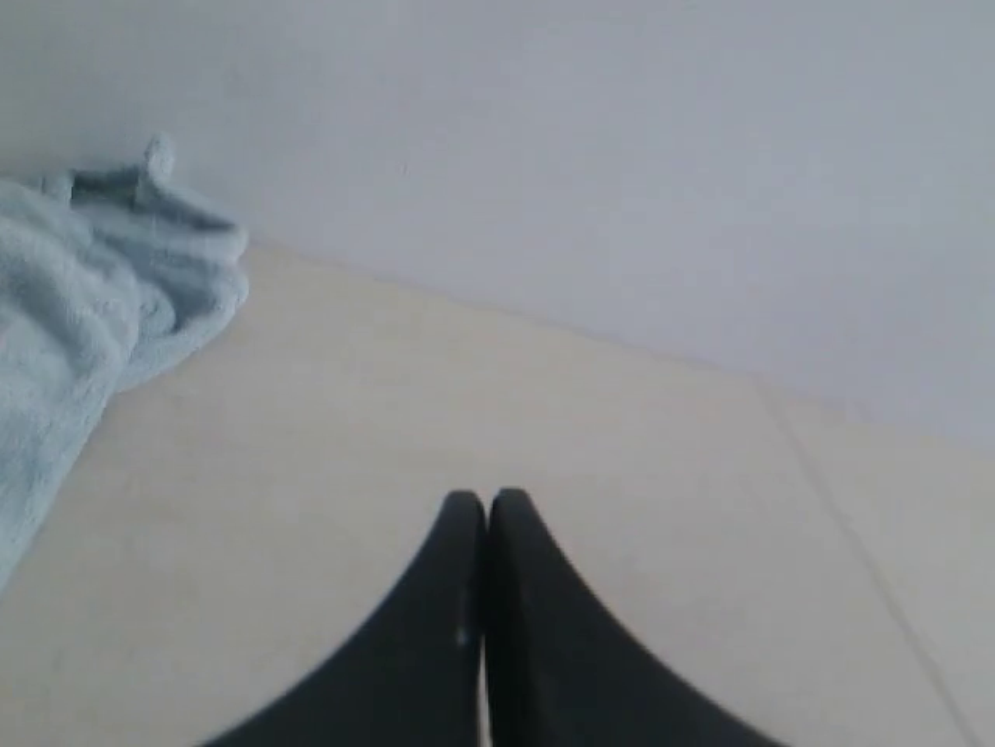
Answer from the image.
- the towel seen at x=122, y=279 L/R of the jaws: left
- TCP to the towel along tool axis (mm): 359
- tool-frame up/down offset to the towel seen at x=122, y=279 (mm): 59 down
